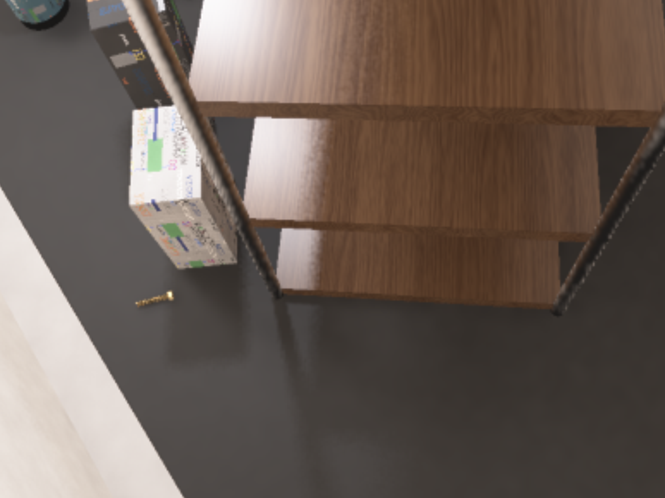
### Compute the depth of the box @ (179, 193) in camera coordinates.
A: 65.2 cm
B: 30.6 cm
A

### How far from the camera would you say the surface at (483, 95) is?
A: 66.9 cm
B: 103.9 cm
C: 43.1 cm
C

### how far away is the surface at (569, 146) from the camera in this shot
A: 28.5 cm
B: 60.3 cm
B

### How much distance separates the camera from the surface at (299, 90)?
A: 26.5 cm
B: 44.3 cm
B

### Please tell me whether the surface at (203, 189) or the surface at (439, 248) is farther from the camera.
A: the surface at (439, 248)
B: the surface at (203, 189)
A

